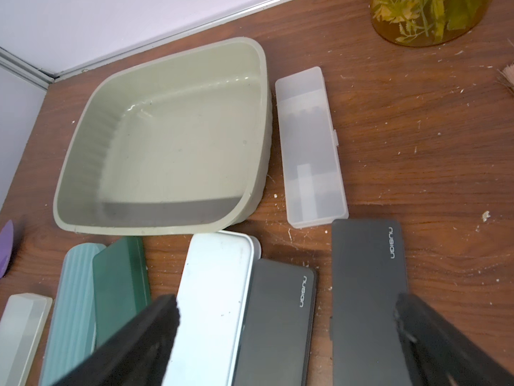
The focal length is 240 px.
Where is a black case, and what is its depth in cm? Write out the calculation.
Location: (279, 325)
Opposite edges: (243, 321), (311, 330)
Apparent size = √((311 - 243)² + (330 - 321)²) = 69 px
True size ≈ 7.1 cm
Depth = focal length · true size / apparent size = 240 · 7.1 / 69 = 24.7 cm
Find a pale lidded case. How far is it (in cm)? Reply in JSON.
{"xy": [216, 299], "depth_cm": 26.9}
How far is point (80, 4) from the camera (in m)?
0.489
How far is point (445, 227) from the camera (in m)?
0.243
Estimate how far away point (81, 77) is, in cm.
62.2
